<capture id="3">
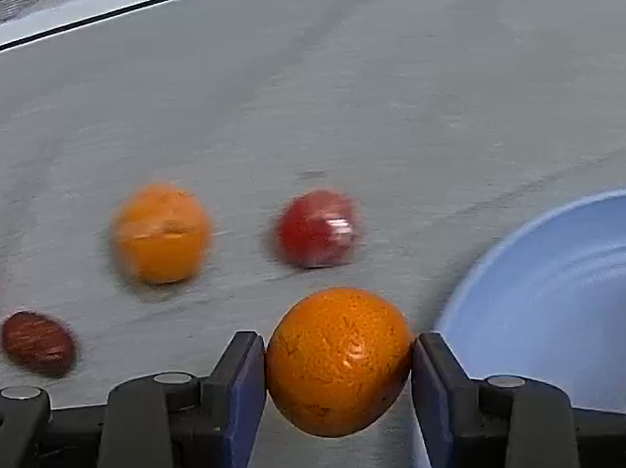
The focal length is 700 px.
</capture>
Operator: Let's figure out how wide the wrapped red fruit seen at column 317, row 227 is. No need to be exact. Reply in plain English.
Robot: The wrapped red fruit seen at column 317, row 227: about 3 centimeters.
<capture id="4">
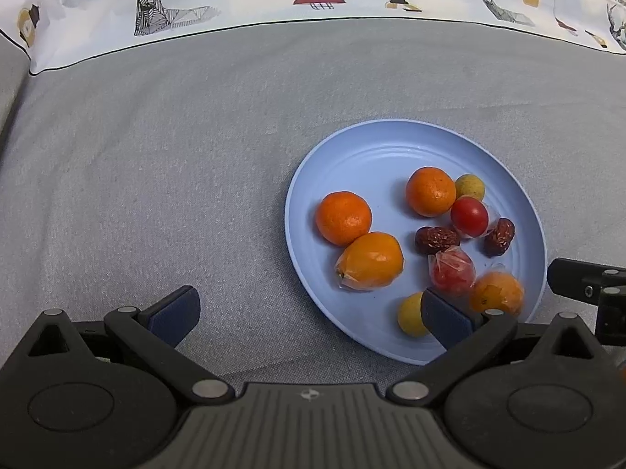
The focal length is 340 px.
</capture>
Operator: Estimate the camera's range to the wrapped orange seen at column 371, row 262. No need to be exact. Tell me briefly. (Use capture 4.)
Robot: 20 centimeters.
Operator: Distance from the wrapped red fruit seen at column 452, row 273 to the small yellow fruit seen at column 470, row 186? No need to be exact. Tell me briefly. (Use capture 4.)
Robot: approx 8 centimeters
